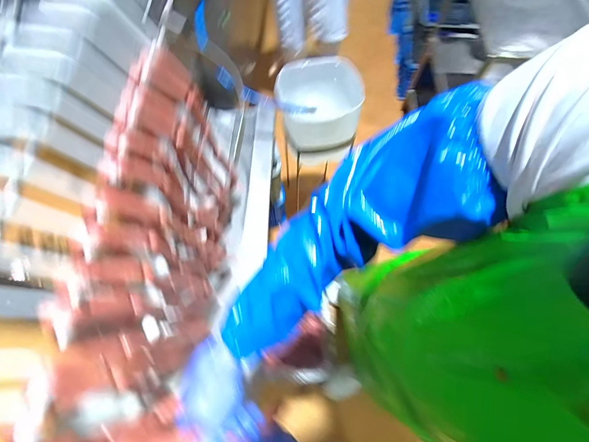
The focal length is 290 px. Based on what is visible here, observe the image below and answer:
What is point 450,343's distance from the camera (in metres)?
0.296

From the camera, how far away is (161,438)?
0.465 m

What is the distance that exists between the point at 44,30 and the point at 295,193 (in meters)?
1.278

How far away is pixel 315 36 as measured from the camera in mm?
1547

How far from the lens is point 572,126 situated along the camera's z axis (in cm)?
17.4

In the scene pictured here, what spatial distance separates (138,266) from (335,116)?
978mm

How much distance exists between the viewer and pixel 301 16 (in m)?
1.416

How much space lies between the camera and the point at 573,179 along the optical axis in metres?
0.178

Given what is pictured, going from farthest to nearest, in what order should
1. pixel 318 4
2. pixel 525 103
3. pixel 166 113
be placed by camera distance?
1. pixel 318 4
2. pixel 166 113
3. pixel 525 103

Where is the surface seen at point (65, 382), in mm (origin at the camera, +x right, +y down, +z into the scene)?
(-254, 179, 322)

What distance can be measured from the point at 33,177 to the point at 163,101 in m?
0.244

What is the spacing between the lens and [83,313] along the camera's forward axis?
343 millimetres

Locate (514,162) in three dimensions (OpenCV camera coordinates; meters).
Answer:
(0.158, -0.042, 0.208)

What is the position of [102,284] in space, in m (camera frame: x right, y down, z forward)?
(-0.240, 0.079, 0.363)

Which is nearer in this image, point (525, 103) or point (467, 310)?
point (525, 103)

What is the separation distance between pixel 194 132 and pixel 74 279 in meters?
0.383

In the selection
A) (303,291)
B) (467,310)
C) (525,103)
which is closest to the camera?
(525,103)

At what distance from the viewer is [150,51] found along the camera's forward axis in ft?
1.653

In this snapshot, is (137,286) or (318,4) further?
(318,4)

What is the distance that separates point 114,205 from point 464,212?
16.72 inches

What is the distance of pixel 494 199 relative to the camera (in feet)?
0.743

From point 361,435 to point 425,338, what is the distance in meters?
1.129

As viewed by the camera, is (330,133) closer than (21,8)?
No
